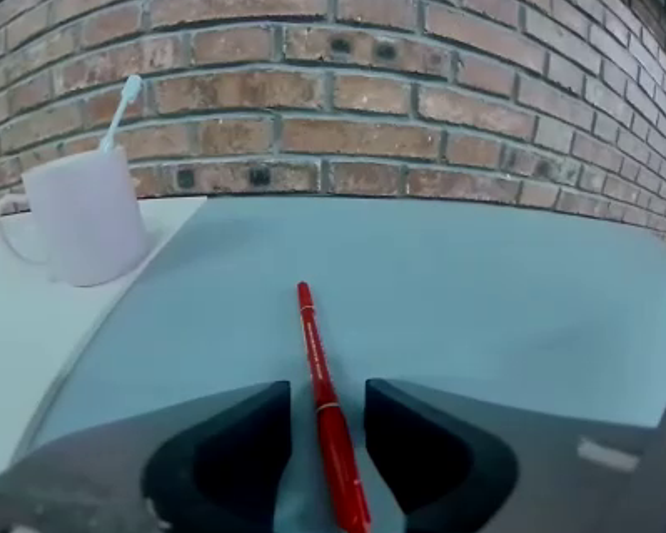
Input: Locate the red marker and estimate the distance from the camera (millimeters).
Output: (x=317, y=373), 112 millimeters
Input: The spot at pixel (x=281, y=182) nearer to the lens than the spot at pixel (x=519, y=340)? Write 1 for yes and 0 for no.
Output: 0
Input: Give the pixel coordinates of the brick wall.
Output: (x=331, y=39)
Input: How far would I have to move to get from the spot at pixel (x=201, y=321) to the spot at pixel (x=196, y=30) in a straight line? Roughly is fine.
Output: That's roughly 342 millimeters.
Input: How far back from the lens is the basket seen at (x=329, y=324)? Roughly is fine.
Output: The camera can't see the basket from here.
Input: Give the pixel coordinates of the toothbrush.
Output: (x=121, y=111)
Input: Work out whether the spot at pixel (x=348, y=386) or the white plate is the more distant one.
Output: This image doesn't seem to have a white plate in it.
